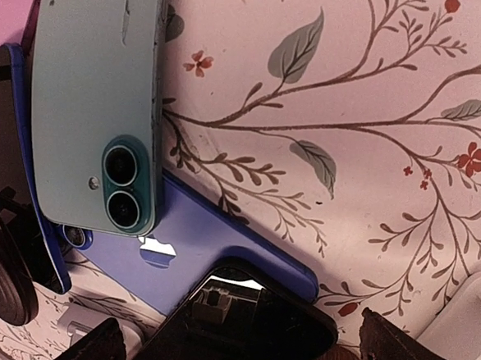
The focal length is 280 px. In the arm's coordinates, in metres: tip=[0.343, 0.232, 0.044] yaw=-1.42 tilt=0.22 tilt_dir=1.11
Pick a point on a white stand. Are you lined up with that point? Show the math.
White stand: at (468, 312)
Spot straight below the gripper: (251, 294)
Offset right in the picture ≈ 0.123 m
Offset up in the picture ≈ -0.024 m
Picture right, in the arm's axes = (cos(yaw), sin(yaw)) = (cos(-1.42), sin(-1.42)) = (0.150, -0.989)
Picture up, in the arm's axes = (-sin(yaw), cos(yaw)) = (0.989, 0.150)
Move = offset right · picture right + offset up · picture up = 0.123 · (0.150, -0.989) + (-0.024) · (0.989, 0.150) = (-0.005, -0.125) m
New position = tip + move = (0.343, 0.232) + (-0.005, -0.125) = (0.338, 0.107) m
Length of the move = √((-0.005)² + (-0.125)²) = 0.125 m
Lined up (within 0.02 m)? 0.125 ≥ 0.02, so no
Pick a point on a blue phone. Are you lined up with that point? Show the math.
Blue phone: at (212, 254)
Spot straight below the gripper: (251, 294)
Offset right in the picture ≈ -0.019 m
Offset up in the picture ≈ 0.015 m
Picture right, in the arm's axes = (cos(yaw), sin(yaw)) = (cos(-1.42), sin(-1.42)) = (0.150, -0.989)
Picture up, in the arm's axes = (-sin(yaw), cos(yaw)) = (0.989, 0.150)
Move = offset right · picture right + offset up · picture up = -0.019 · (0.150, -0.989) + 0.015 · (0.989, 0.150) = (0.012, 0.021) m
New position = tip + move = (0.343, 0.232) + (0.012, 0.021) = (0.355, 0.253) m
Length of the move = √(0.012² + 0.021²) = 0.024 m
Lined up (within 0.02 m)? 0.024 ≥ 0.02, so no
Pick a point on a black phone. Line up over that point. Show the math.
Black phone: at (237, 329)
Spot straight below the gripper: (251, 294)
Offset right in the picture ≈ -0.007 m
Offset up in the picture ≈ -0.021 m
Picture right, in the arm's axes = (cos(yaw), sin(yaw)) = (cos(-1.42), sin(-1.42)) = (0.150, -0.989)
Picture up, in the arm's axes = (-sin(yaw), cos(yaw)) = (0.989, 0.150)
Move = offset right · picture right + offset up · picture up = -0.007 · (0.150, -0.989) + (-0.021) · (0.989, 0.150) = (-0.022, 0.004) m
New position = tip + move = (0.343, 0.232) + (-0.022, 0.004) = (0.321, 0.236) m
Length of the move = √((-0.022)² + 0.004²) = 0.022 m
Lined up before moving (within 0.02 m)? 0.022 ≥ 0.02, so no
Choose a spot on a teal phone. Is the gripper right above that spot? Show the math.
Teal phone: at (94, 102)
Spot straight below the gripper: (251, 294)
Offset right in the picture ≈ -0.062 m
Offset up in the picture ≈ 0.083 m
Picture right, in the arm's axes = (cos(yaw), sin(yaw)) = (cos(-1.42), sin(-1.42)) = (0.150, -0.989)
Picture up, in the arm's axes = (-sin(yaw), cos(yaw)) = (0.989, 0.150)
Move = offset right · picture right + offset up · picture up = -0.062 · (0.150, -0.989) + 0.083 · (0.989, 0.150) = (0.073, 0.074) m
New position = tip + move = (0.343, 0.232) + (0.073, 0.074) = (0.416, 0.306) m
Length of the move = √(0.073² + 0.074²) = 0.104 m
Lined up (within 0.02 m)? 0.104 ≥ 0.02, so no
